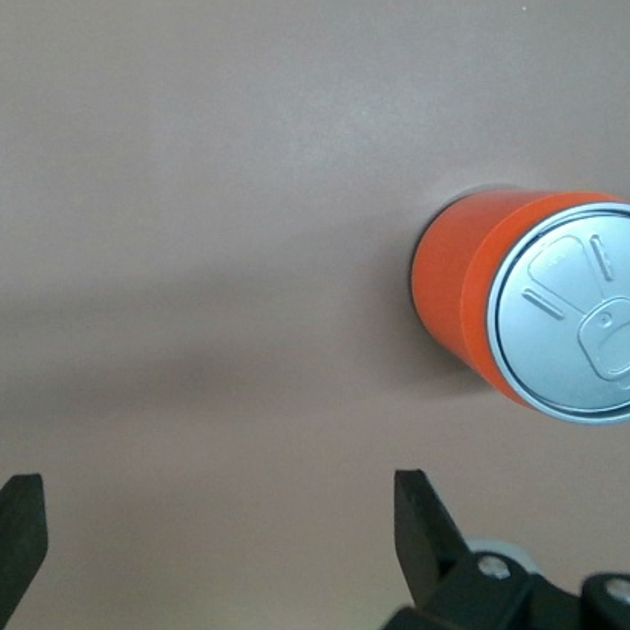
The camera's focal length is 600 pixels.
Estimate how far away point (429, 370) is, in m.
0.645
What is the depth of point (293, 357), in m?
0.646
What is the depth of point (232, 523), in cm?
67.3
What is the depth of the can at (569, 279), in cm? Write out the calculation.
Real size ≈ 16.5 cm
Edge pixels: (521, 403), (603, 193)
Size in pixels = √((603 − 521)² + (403 − 193)²) = 225 px
Distance from the camera = focal length × real size / size in pixels = 600 × 16.5 / 225 = 44.0 cm
